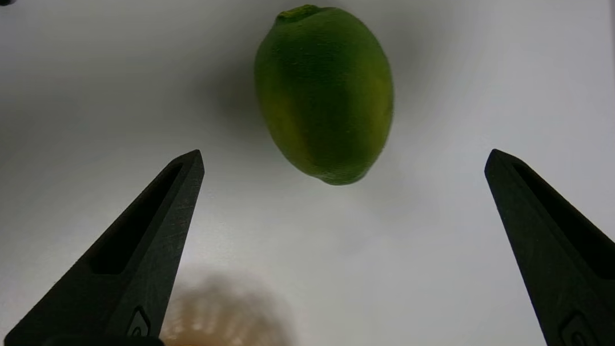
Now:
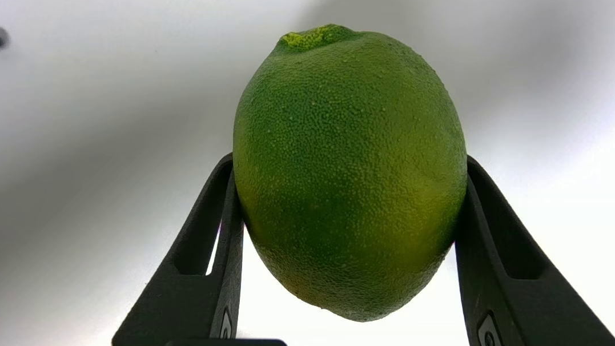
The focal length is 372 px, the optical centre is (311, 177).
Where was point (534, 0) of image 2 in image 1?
[449, 4]
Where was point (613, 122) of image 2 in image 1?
[502, 99]
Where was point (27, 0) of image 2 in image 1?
out of view
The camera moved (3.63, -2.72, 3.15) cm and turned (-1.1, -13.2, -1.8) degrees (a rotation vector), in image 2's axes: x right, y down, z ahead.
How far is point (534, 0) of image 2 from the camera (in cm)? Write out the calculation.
In image 1: (449, 4)
Lens distortion: small
With the camera's turn undone = (449, 4) rotated by (1.1, 13.2, 1.8) degrees = (566, -21)
Disparity in x = 566 - 534 = 32 px
Pixels from centre = 566 - 311 = 255 px
Depth = (focal length · move right - pixels from centre · move ahead) / disparity = (372 · 3.63 - 255 · 3.15) / 32 = (1350.36 - 803.25) / 32 = 547.11 / 32 = 17.1 cm
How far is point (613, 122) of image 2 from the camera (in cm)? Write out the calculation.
In image 1: (502, 99)
Lens distortion: small
With the camera's turn undone = (502, 99) rotated by (1.1, 13.2, 1.8) degrees = (632, 86)
Disparity in y = 86 - 122 = -36 px
Pixels from centre = 86 - 177 = -91 px
Depth = (focal length · move down - pixels from centre · move ahead) / disparity = (372 · (-2.72) - (-91) · 3.15) / (-36) = (-1011.84 - (-286.65)) / (-36) = -725.19 / (-36) = 20.1 cm
